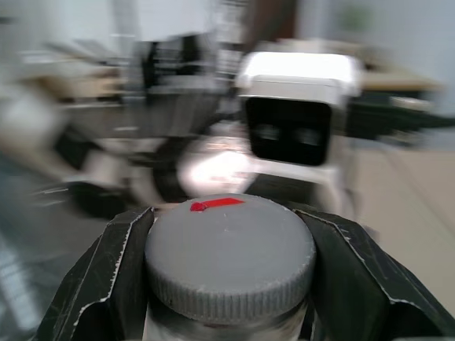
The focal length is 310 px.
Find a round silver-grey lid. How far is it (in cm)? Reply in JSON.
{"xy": [230, 257], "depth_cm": 7.8}
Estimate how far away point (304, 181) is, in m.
0.15
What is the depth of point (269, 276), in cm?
7.3
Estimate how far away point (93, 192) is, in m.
0.28
